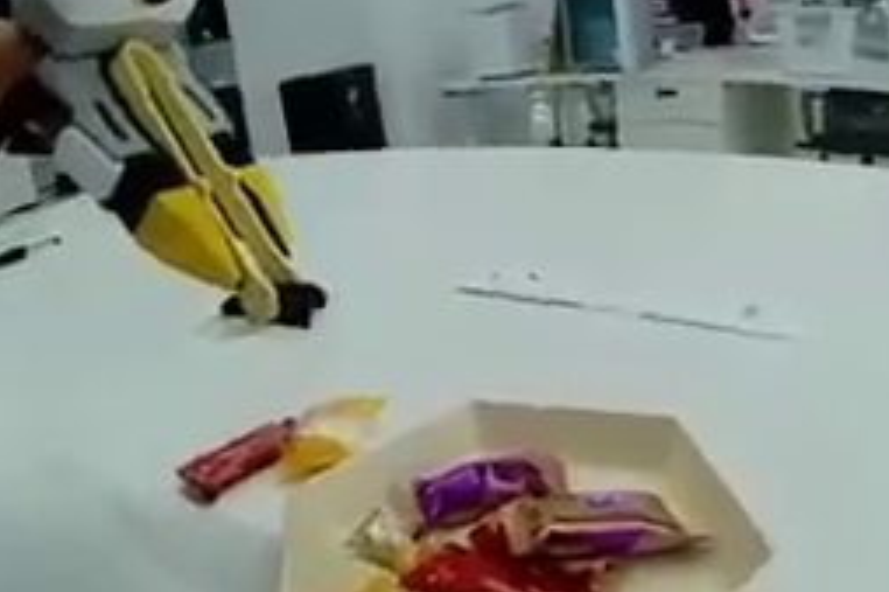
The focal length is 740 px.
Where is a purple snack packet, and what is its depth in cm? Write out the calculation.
Pixel: (467, 492)
Edge pixels: (413, 508), (553, 463)
Apparent size = √((553 - 413)² + (508 - 463)²) = 147 px
True size ≈ 7.1 cm
Depth = focal length × true size / apparent size = 740 × 7.1 / 147 = 35.7 cm
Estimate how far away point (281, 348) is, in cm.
60.3
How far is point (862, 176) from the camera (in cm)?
88.8
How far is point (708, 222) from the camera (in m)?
0.759
